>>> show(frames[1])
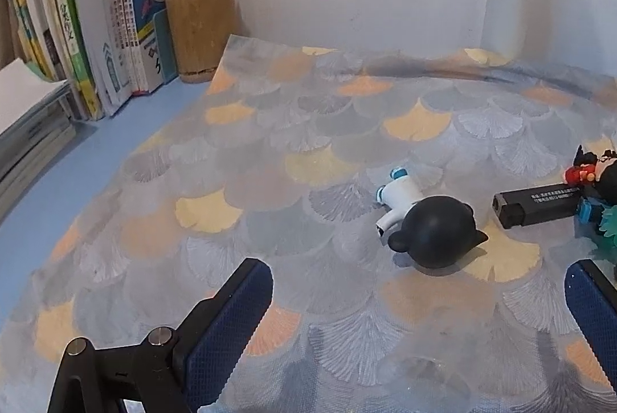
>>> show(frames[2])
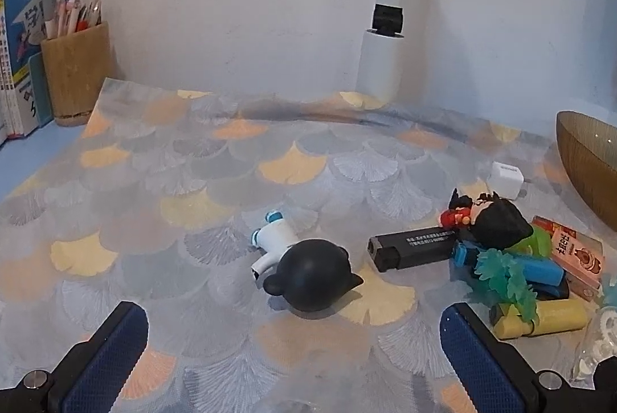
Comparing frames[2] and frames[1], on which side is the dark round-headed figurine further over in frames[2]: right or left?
left

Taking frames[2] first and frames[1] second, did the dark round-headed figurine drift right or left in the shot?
right

